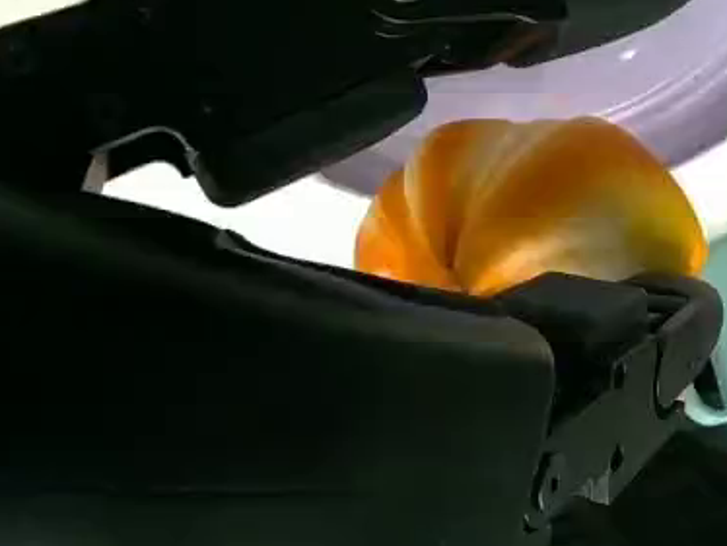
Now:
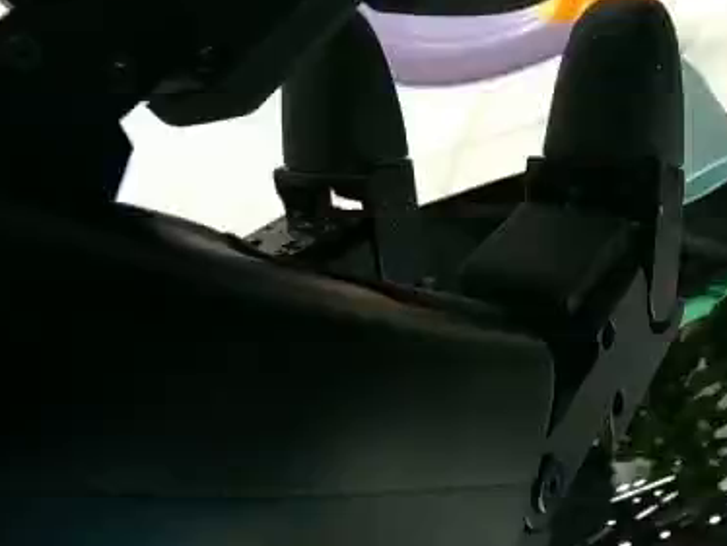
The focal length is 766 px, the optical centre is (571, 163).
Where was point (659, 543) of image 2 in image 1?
out of view
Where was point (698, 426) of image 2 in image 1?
out of view
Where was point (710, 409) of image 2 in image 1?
out of view
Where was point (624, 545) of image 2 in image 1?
out of view
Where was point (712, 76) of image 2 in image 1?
out of view
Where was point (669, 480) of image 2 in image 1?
out of view
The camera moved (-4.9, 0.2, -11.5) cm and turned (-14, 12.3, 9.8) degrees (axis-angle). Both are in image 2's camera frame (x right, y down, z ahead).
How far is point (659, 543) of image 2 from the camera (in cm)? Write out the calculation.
Same point in image 1: out of view, so can't triangulate
Depth ≈ 473.2 cm
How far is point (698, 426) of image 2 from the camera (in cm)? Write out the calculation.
Same point in image 1: out of view, so can't triangulate
Depth ≈ 436.3 cm
